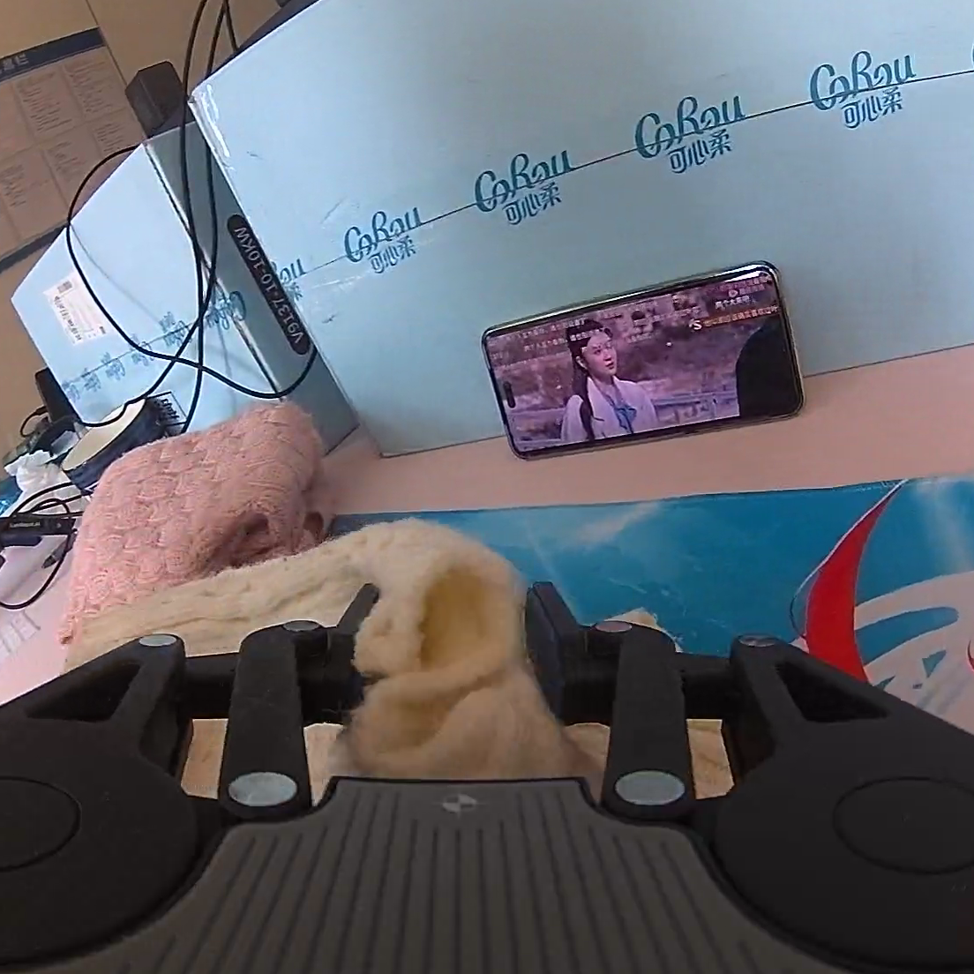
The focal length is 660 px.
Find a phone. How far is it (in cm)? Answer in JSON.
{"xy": [695, 353], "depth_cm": 30.3}
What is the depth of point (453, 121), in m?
0.301
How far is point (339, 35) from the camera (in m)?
0.292
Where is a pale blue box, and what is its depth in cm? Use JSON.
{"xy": [749, 58], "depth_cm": 23.3}
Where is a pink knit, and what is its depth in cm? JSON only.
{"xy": [185, 508], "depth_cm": 36.2}
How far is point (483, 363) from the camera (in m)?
0.375
